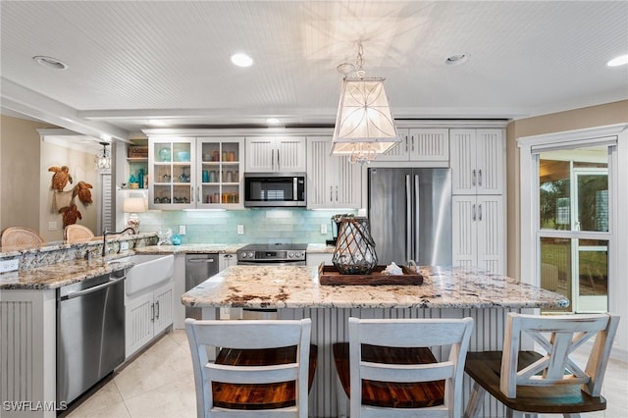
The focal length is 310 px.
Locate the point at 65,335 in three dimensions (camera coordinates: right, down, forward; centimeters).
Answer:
(-164, 83, 203)

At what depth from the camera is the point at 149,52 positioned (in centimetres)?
221

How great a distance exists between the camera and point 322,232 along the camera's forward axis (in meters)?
4.21

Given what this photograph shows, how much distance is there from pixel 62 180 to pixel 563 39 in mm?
6380

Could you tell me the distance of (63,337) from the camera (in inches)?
79.4

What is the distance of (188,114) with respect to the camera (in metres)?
3.53

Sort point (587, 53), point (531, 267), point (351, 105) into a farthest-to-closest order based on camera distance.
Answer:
point (531, 267) > point (587, 53) > point (351, 105)

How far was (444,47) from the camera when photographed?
2.13 metres

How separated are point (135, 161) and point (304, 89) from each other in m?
2.82

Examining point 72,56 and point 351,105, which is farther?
point 72,56

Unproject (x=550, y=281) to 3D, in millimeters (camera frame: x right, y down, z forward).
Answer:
(2691, 819, 3504)

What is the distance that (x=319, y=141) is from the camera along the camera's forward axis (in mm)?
3930

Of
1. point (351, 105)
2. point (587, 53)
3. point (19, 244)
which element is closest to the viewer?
point (351, 105)

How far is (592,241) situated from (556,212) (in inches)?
16.7

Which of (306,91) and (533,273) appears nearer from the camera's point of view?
(306,91)

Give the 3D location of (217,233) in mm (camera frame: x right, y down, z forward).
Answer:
(-1334, 332, 4258)

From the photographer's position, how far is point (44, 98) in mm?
3035

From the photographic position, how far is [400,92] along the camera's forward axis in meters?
3.00

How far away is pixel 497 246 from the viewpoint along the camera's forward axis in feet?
12.3

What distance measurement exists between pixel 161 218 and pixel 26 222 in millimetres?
2118

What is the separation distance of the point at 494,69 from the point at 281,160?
2.42 m

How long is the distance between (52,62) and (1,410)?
2.39 metres

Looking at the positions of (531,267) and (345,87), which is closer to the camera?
(345,87)
